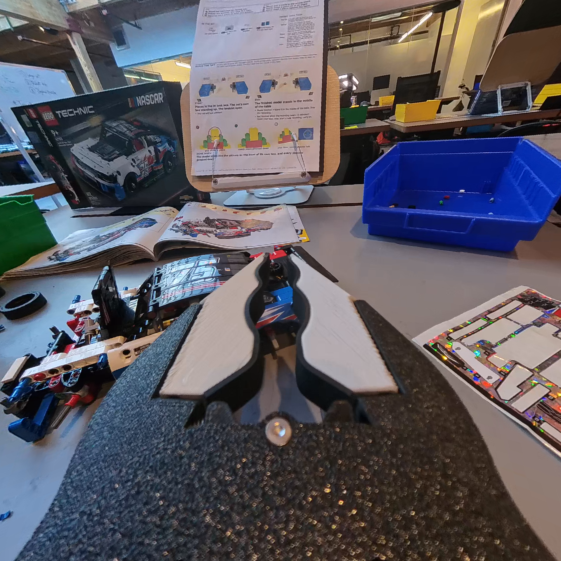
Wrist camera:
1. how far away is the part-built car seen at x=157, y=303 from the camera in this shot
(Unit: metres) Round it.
~0.19 m
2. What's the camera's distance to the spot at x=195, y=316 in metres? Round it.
~0.09 m
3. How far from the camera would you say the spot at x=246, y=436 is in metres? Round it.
~0.05 m
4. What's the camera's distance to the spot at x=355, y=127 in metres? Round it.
~1.52 m
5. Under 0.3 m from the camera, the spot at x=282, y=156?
no
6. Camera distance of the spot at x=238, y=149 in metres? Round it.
~0.51 m
